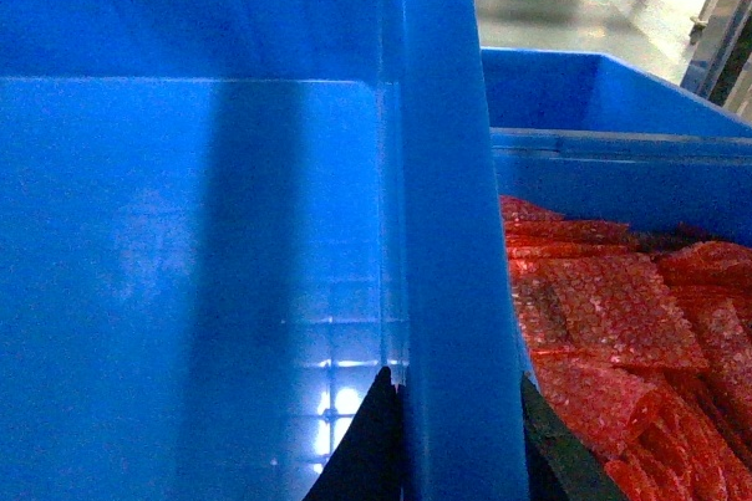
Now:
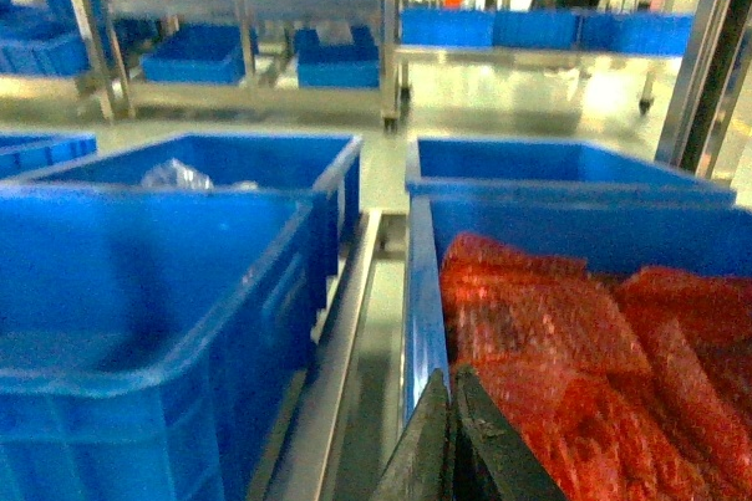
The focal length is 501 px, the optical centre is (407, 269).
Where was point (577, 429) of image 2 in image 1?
[638, 439]
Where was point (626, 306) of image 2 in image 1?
[673, 281]
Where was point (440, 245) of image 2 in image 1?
hidden
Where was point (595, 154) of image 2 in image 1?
[617, 71]
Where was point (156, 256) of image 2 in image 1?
hidden
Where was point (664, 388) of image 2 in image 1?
[717, 382]
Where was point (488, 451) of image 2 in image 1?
on the gripper
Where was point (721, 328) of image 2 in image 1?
out of view
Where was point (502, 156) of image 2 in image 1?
[512, 68]
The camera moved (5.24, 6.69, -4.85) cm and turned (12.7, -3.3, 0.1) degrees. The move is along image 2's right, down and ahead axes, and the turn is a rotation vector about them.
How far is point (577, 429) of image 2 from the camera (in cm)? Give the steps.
Same point in image 1: (638, 439)
Lens distortion: small
Without the rotation = (638, 439) rotated by (-12.7, 3.3, -0.1) degrees = (703, 583)
Parallax in y = 583 - 429 = 154 px
Pixels from centre = 583 - 269 = 314 px
Depth = (focal length * move down - pixels from centre * move ahead) / parallax = (501 * 6.69 - 314 * (-4.85)) / 154 = (3351.69 - (-1522.9)) / 154 = 4874.59 / 154 = 31.7 cm
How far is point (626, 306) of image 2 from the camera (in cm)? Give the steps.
Same point in image 1: (673, 281)
Lens distortion: small
Without the rotation = (673, 281) rotated by (-12.7, 3.3, -0.1) degrees = (721, 396)
Parallax in x = 721 - 626 = 95 px
Pixels from centre = 721 - 407 = 314 px
Depth = (focal length * move right - pixels from centre * move ahead) / parallax = (501 * 5.24 - 314 * (-4.85)) / 95 = (2625.24 - (-1522.9)) / 95 = 4148.14 / 95 = 43.7 cm
